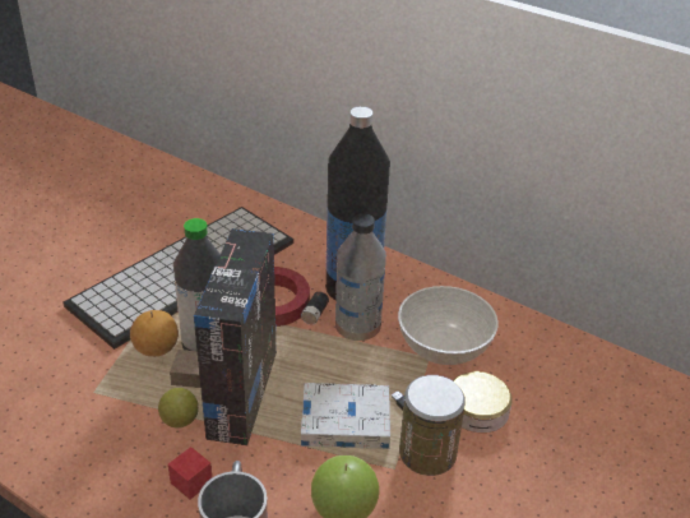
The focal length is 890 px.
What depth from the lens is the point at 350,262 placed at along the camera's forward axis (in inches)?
48.42

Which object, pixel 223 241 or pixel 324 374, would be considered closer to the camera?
pixel 324 374

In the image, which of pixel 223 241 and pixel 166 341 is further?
pixel 223 241

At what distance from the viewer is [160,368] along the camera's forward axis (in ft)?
4.121

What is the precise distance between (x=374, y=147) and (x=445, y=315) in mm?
283

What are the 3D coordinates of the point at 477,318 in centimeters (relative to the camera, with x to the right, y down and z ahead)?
(19.5, 8.7, 131.6)

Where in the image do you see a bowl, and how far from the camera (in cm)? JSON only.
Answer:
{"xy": [447, 324], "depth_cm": 133.3}

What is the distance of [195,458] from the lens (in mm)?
1088

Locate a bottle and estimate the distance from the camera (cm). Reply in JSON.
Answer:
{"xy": [360, 282], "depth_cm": 124.2}

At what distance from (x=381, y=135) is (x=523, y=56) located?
329 millimetres

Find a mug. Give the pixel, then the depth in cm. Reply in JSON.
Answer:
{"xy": [234, 508], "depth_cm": 105.4}

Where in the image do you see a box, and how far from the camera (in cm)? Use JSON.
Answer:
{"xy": [346, 416], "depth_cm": 116.3}

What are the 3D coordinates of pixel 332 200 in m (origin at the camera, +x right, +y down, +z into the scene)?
(-0.018, -0.083, 1.277)

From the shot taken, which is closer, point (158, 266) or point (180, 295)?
point (180, 295)

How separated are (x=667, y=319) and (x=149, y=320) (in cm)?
82.5

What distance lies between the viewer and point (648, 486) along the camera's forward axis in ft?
3.679

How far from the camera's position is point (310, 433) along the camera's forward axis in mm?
1139

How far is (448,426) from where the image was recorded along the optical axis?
1.066 metres

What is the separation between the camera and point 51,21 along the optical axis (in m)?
1.982

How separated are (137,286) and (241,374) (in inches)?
14.47

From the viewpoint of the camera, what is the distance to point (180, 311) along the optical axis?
1232 millimetres
